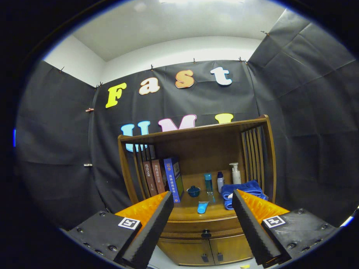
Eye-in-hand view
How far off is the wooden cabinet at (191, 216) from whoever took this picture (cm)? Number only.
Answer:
39.8
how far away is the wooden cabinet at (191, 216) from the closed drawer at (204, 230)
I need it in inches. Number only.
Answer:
3.4
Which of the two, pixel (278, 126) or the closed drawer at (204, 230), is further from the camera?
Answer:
pixel (278, 126)
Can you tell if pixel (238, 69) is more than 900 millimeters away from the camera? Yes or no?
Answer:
Yes.
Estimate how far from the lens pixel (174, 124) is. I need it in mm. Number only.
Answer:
1196
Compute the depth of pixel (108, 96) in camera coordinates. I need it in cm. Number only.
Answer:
134.4
